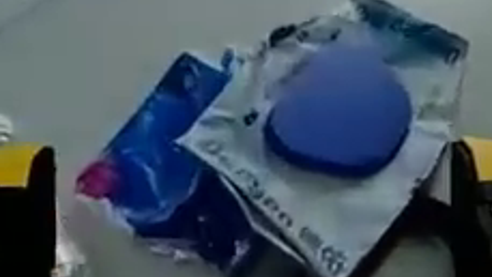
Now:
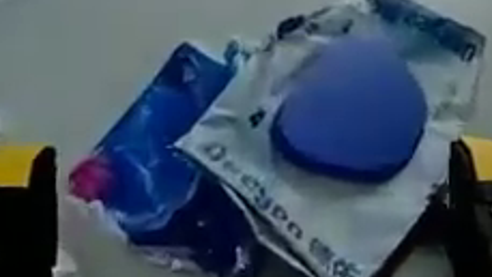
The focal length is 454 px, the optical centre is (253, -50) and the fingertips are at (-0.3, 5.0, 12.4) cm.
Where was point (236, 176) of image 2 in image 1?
[232, 169]
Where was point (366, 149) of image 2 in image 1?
[352, 146]
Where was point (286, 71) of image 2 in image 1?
[277, 77]
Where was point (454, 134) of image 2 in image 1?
[443, 133]
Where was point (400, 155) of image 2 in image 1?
[385, 152]
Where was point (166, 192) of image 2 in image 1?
[168, 188]
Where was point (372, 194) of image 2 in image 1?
[358, 187]
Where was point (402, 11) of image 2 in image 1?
[389, 19]
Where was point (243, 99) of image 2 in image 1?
[239, 102]
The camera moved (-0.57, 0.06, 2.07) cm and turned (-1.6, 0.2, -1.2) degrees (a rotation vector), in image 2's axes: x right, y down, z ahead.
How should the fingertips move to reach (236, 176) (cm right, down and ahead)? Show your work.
In image 1: (232, 169)
Lens distortion: large, but it has little effect on this depth
With the camera's turn undone = (232, 169) rotated by (1.6, -0.2, 1.2) degrees = (226, 153)
Shift in y = 153 - 176 = -23 px
Pixels from centre = 153 - (-50) = 203 px
Depth = (focal length · move down - pixels from centre · move ahead) / shift = (454 · 0.06 - 203 · 2.07) / (-23) = (27.24 - 420.21) / (-23) = -392.97 / (-23) = 17.1 cm
Right of the camera ≈ -0.7 cm
Down from the camera ≈ 9.3 cm
Offset = (right, down, depth) - fingertips = (-0.7, 9.3, 17.1) - (-0.3, 5.0, 12.4) = (-0.4, 4.3, 4.7) cm
Is that point where the fingertips would close? no
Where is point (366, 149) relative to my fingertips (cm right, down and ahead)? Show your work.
In image 1: (352, 146)
Lens distortion: large, but it has little effect on this depth
With the camera's turn undone = (352, 146) rotated by (1.6, -0.2, 1.2) degrees = (345, 133)
Shift in x = 345 - 366 = -21 px
Pixels from centre = 345 - 253 = 92 px
Depth = (focal length · move right - pixels from centre · move ahead) / shift = (454 · (-0.57) - 92 · 2.07) / (-21) = (-258.78 - 190.44) / (-21) = -449.22 / (-21) = 21.4 cm
Right of the camera ≈ 5.8 cm
Down from the camera ≈ 10.3 cm
Offset = (right, down, depth) - fingertips = (5.8, 10.3, 21.4) - (-0.3, 5.0, 12.4) = (6.1, 5.3, 9.0) cm
Is that point where the fingertips would close? no
